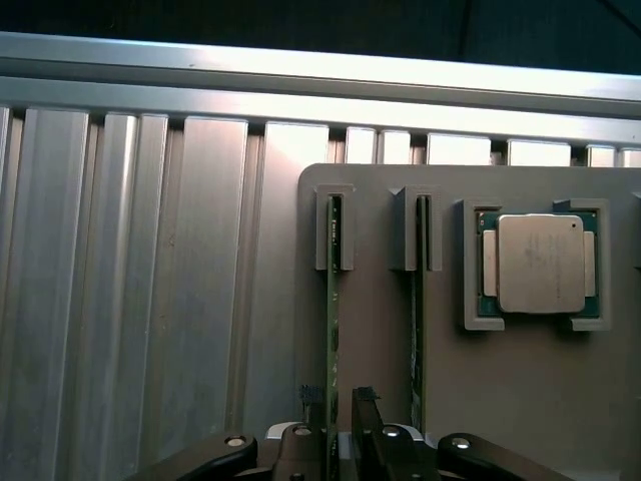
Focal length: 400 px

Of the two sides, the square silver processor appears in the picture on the right.
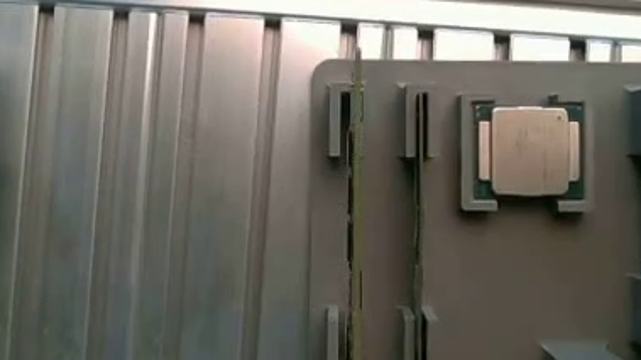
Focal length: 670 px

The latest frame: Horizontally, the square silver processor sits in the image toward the right.
